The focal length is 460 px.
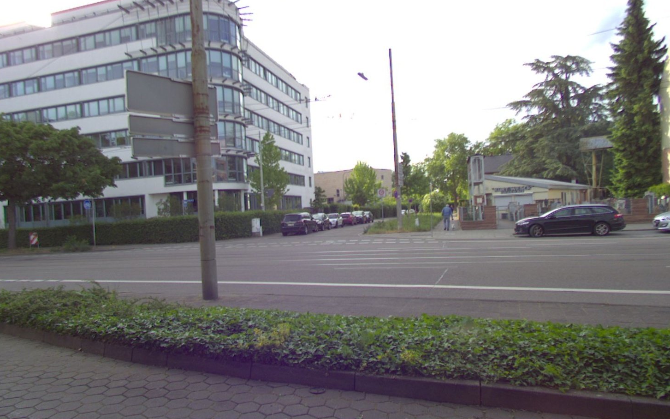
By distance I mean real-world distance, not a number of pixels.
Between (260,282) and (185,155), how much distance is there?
14.1 feet

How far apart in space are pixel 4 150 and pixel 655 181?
171 feet

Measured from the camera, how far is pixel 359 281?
11.6 m

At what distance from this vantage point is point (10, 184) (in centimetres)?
3104

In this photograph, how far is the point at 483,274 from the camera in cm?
1154

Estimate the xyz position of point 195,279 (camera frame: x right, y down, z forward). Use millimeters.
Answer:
(-4090, 1988, 13169)

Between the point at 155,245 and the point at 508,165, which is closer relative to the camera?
the point at 155,245

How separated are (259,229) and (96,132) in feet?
69.0

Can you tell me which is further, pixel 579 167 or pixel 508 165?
pixel 508 165

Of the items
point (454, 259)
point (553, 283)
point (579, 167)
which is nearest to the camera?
point (553, 283)

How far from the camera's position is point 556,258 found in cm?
1403

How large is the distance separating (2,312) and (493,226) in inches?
1048

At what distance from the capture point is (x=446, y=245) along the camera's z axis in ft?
69.7

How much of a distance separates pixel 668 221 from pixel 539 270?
597 inches

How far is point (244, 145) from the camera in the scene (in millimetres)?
43926

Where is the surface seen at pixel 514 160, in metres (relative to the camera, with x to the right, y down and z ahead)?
(29.19, -7.69, 77.94)

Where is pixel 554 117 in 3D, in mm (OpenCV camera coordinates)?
(36014, -14679, 79359)

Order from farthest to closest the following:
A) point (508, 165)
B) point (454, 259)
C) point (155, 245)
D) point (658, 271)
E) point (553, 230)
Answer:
1. point (508, 165)
2. point (155, 245)
3. point (553, 230)
4. point (454, 259)
5. point (658, 271)

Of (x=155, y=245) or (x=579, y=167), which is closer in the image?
(x=155, y=245)

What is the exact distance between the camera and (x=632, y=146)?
134ft

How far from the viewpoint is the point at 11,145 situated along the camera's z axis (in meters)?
28.2

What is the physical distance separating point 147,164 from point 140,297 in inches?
1368

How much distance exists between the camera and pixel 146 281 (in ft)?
44.0
